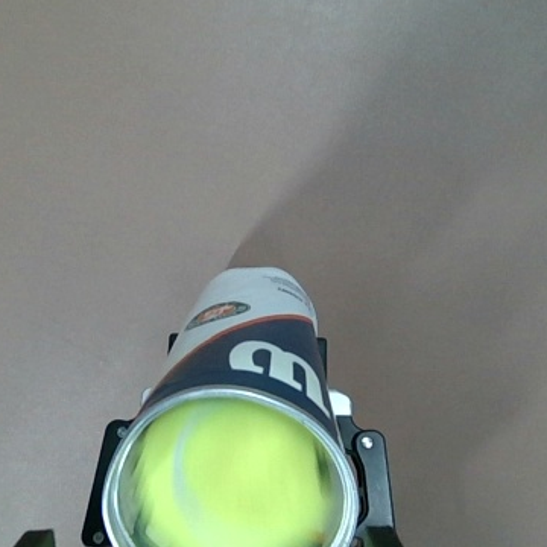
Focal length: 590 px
### To put the ball @ x=230, y=497 at the can @ x=262, y=353, which way in the frame must it move? Answer with up or down.
Up

### In which horizontal direction in the image should the gripper be moved to increase its clearance from the can @ x=262, y=353?
Left

### Does a forward move of 3.1 centimeters take the gripper's fingertips past the can @ x=262, y=353? Yes or no?
Yes

